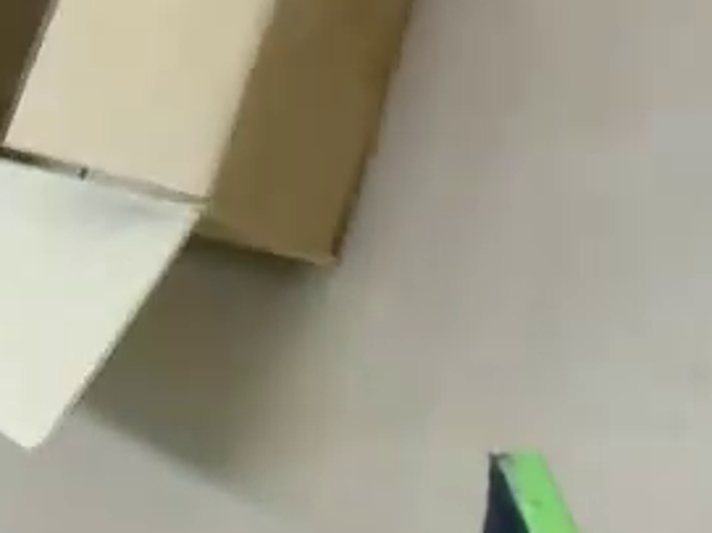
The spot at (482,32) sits 0.477 metres from the camera.
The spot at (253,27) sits 0.417 metres from the camera.
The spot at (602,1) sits 0.440 metres from the camera.
